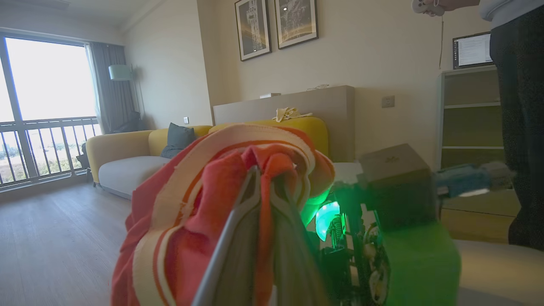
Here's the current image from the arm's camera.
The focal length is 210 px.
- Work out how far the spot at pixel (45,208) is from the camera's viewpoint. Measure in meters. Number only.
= 1.89
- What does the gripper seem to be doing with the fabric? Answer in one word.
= Holding
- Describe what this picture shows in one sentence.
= A gripper holds a bundle of reddish fabric with cream bands in a living room with a couch, a large window and framed pictures on the wall, while a person stands at the right.
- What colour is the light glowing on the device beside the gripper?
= Green
